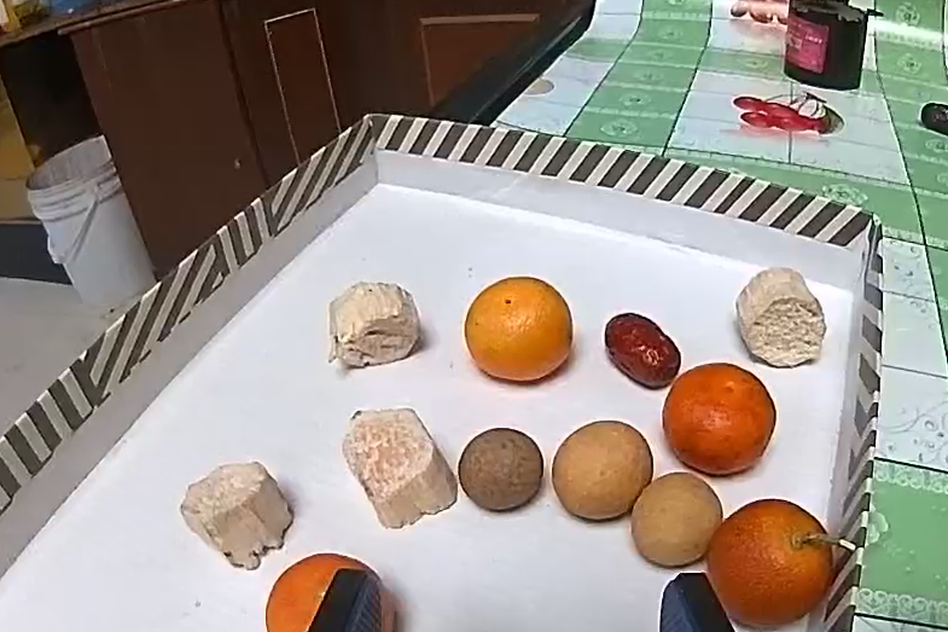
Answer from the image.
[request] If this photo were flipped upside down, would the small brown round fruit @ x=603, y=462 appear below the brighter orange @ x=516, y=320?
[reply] no
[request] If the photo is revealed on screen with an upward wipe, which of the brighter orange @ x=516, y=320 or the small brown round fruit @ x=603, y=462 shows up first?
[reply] the small brown round fruit
